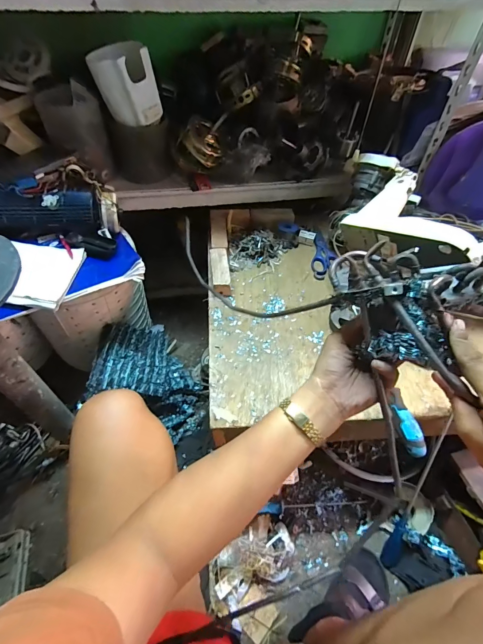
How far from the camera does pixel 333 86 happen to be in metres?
0.876

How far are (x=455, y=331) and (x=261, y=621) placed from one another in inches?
27.49

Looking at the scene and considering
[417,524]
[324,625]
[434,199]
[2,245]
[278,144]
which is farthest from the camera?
[434,199]

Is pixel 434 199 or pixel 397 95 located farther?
pixel 434 199

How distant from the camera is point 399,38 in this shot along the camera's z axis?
952 mm

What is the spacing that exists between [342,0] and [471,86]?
747 millimetres

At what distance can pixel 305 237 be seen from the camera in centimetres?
84.7

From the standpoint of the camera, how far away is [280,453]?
325 millimetres

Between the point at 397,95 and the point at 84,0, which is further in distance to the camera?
the point at 397,95

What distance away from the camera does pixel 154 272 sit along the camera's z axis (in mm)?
1092

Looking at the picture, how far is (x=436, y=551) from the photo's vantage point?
0.677 metres

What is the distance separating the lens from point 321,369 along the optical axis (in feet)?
1.133

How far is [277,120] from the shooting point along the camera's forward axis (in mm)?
830

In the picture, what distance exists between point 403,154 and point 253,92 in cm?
43.2

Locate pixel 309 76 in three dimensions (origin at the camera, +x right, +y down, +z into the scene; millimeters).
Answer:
(177, -642, 854)

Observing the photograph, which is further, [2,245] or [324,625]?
[324,625]

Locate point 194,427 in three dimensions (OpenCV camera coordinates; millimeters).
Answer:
(-128, 288, 892)

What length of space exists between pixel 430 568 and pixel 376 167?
0.876m

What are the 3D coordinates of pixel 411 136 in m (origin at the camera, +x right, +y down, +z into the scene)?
(0.438, -0.479, 0.840)

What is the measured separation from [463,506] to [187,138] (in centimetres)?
100.3

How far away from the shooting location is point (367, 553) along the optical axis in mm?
697

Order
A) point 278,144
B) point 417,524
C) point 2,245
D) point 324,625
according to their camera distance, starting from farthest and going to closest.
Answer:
point 278,144 → point 417,524 → point 324,625 → point 2,245

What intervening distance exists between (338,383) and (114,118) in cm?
78.6
